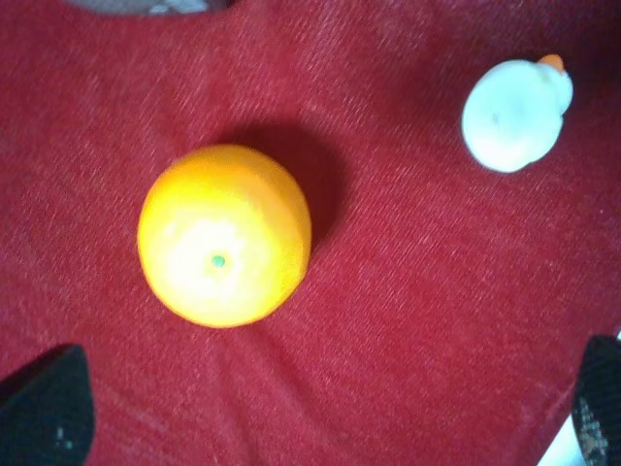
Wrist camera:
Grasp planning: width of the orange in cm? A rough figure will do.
7 cm
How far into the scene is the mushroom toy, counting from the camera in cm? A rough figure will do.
26 cm
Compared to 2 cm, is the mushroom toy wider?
yes
